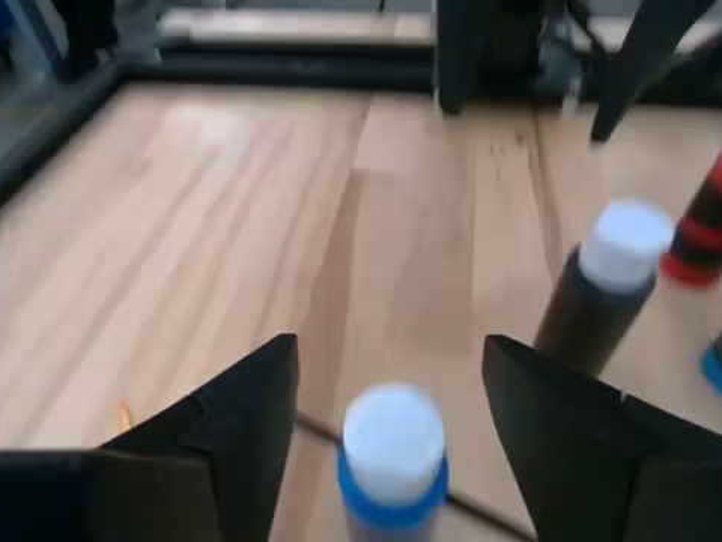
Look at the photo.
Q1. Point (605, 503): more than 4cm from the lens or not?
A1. Yes.

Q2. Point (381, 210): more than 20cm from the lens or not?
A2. Yes.

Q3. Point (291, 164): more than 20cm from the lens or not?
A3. Yes.

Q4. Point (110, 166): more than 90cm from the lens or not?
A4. No.

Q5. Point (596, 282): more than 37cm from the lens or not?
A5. No.

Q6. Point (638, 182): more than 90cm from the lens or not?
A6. No.

